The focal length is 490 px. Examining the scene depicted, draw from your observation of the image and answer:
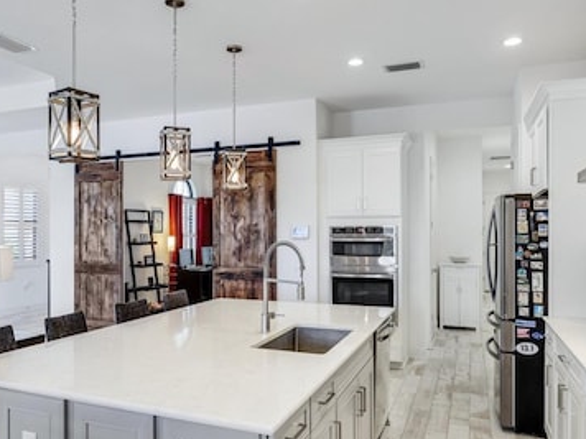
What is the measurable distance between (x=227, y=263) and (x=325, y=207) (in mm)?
1282

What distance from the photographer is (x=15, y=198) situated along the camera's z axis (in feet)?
26.3

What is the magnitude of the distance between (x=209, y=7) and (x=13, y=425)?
8.57 feet

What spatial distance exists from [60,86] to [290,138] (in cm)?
244

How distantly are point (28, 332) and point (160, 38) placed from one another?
5606mm

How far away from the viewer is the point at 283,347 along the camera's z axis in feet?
9.60

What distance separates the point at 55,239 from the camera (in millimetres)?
6505

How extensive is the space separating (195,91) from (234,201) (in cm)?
129

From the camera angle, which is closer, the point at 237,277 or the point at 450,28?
the point at 450,28

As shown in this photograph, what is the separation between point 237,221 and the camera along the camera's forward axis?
5.63m

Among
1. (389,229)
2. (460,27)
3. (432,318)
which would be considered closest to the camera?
(460,27)

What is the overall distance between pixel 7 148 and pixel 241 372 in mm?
6356

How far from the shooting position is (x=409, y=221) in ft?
19.0

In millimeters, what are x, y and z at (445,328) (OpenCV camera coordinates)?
(2306, 1663, 7561)

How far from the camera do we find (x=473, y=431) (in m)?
3.69

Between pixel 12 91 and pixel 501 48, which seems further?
pixel 12 91

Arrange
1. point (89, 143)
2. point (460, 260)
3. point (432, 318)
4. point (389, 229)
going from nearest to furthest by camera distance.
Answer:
point (89, 143) → point (389, 229) → point (432, 318) → point (460, 260)

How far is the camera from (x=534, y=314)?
361 cm

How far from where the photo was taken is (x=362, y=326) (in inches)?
117

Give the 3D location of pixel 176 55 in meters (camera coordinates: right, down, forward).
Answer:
(-0.95, -1.34, 4.05)

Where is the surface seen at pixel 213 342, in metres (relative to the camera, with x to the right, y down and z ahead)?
(-0.42, 0.64, 2.52)

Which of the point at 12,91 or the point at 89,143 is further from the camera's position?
the point at 12,91

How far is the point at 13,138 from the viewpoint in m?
6.78
